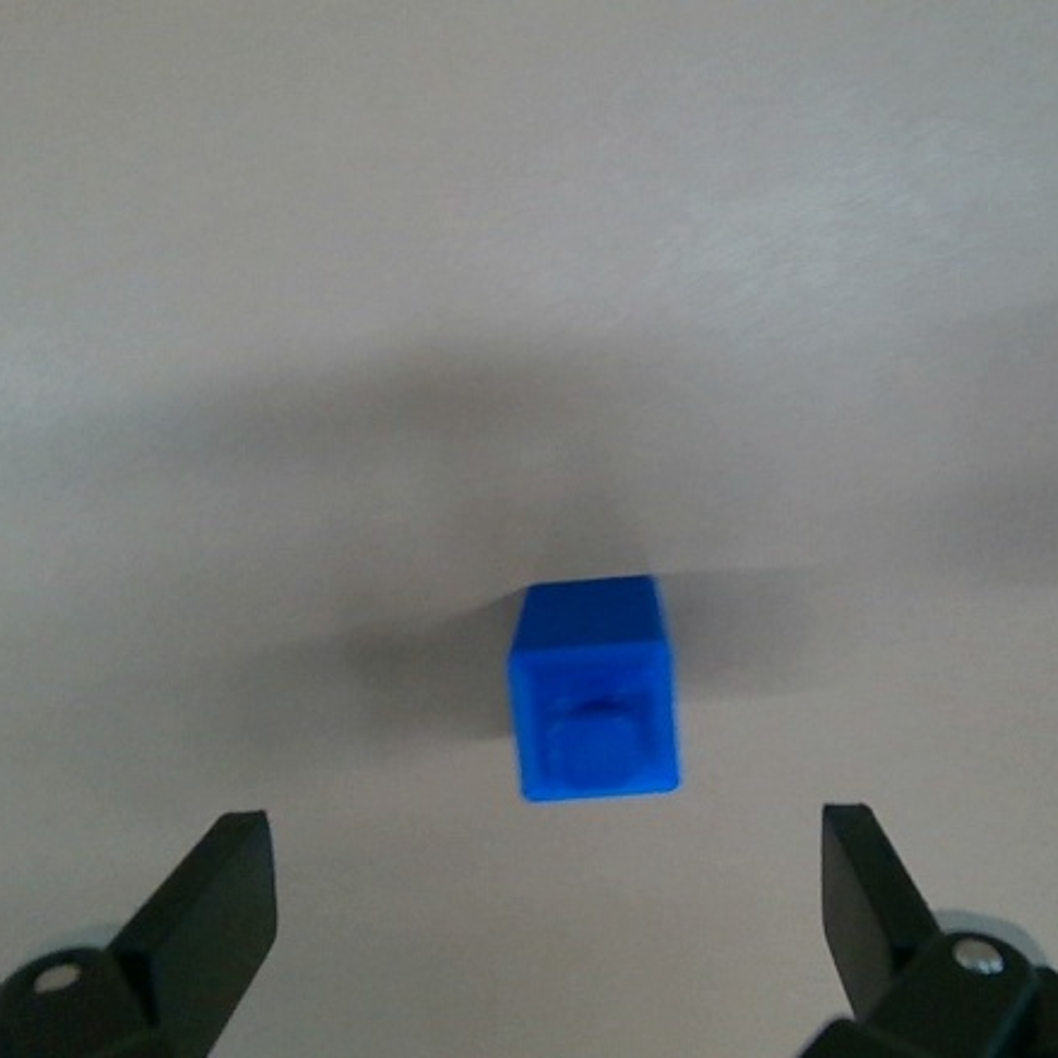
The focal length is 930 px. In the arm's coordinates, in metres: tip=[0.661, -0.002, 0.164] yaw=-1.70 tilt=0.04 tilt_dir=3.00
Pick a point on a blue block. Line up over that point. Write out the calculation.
Blue block: at (590, 662)
Going straight down, the gripper lands at: (588, 551)
Offset right in the picture ≈ 0.003 m
Offset up in the picture ≈ -0.014 m
Picture right, in the arm's axes = (cos(yaw), sin(yaw)) = (cos(-1.70), sin(-1.70)) = (-0.129, -0.992)
Picture up, in the arm's axes = (-sin(yaw), cos(yaw)) = (0.992, -0.129)
Move = offset right × picture right + offset up × picture up = 0.003 × (-0.129, -0.992) + (-0.014) × (0.992, -0.129) = (-0.014, -0.001) m
Goal = tip + move = (0.661, -0.002) + (-0.014, -0.001) = (0.647, -0.003) m
Length of the move = √((-0.014)² + (-0.001)²) = 0.014 m
Already lined up (within 0.02 m)? 0.014 < 0.02, so yes
